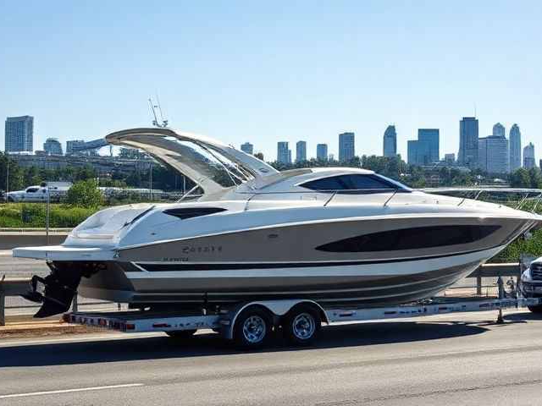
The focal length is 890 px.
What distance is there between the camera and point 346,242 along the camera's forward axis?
55.5 feet

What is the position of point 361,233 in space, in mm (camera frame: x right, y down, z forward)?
(1725, 575, 17084)

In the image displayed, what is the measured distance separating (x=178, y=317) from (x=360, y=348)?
3236mm

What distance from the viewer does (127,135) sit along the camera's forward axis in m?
18.2

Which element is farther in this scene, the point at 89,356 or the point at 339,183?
the point at 339,183

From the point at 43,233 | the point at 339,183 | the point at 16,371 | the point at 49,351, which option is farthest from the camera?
the point at 43,233

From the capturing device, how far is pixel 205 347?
16.0 meters

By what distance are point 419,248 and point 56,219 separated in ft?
173

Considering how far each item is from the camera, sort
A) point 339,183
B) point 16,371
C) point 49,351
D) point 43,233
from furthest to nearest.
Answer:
point 43,233 → point 339,183 → point 49,351 → point 16,371

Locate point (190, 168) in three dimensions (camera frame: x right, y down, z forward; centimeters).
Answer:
(-171, -73, 1896)

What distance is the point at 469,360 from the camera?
13.8 m

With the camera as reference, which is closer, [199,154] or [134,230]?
[134,230]

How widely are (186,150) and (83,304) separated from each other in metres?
4.29

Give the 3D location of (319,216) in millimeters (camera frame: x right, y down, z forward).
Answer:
(904, 259, 16589)

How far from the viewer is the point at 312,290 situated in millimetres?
16699

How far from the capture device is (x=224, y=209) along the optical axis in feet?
52.4

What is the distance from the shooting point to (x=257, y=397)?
34.8 feet

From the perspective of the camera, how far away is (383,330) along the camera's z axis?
18.7 m

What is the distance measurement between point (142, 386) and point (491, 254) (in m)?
10.4

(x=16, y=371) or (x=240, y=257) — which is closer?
(x=16, y=371)

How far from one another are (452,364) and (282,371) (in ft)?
8.81

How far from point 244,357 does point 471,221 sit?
6.65 meters

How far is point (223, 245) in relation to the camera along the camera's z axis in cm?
1558
